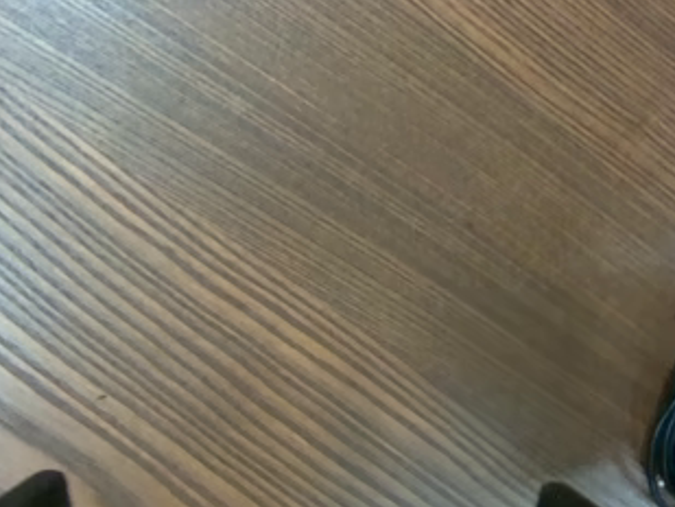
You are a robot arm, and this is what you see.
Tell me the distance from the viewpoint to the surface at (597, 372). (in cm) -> The depth is 32.0 cm.
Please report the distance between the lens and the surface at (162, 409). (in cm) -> Somewhere near 30.5 cm.
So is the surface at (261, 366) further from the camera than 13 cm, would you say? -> yes
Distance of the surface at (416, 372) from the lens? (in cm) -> 31.2 cm, roughly.
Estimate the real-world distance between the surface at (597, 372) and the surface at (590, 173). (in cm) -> It comes to 8.9 cm.
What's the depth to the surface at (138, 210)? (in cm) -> Close to 28.9 cm.
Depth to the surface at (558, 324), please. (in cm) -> Somewhere near 31.5 cm.
